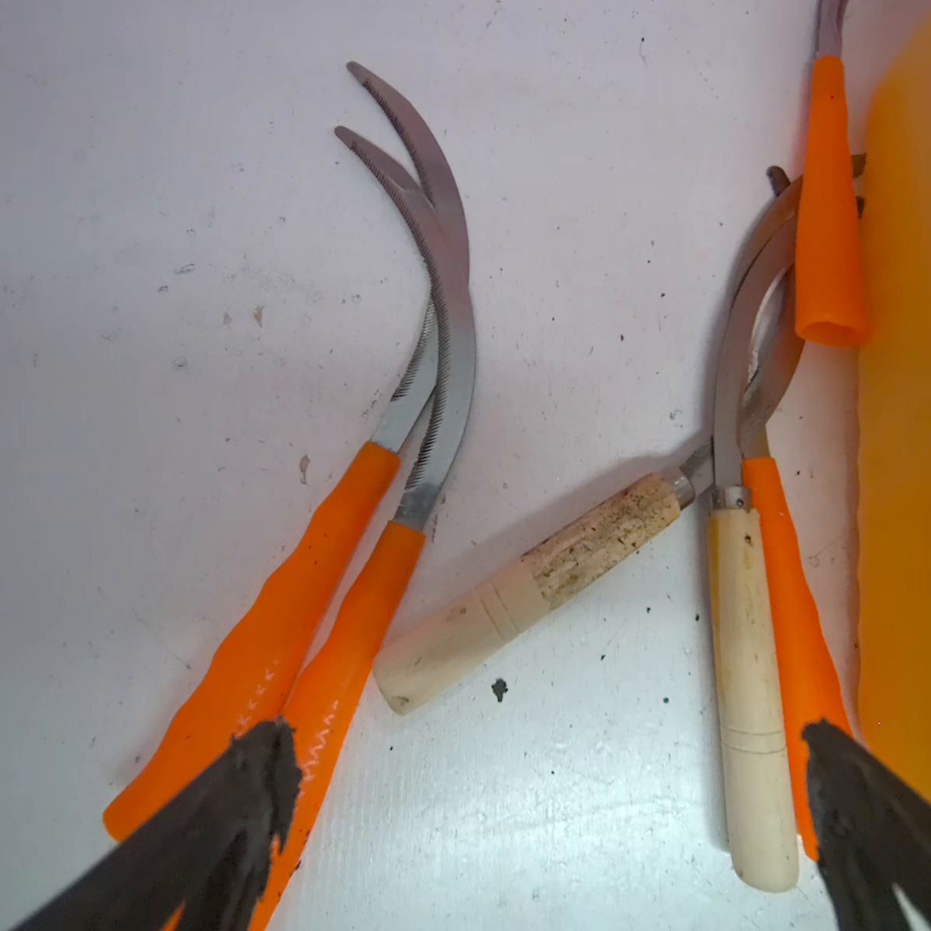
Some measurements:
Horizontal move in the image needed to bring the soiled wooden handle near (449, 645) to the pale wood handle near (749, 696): right.
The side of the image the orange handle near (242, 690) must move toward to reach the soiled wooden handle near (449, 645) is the right.
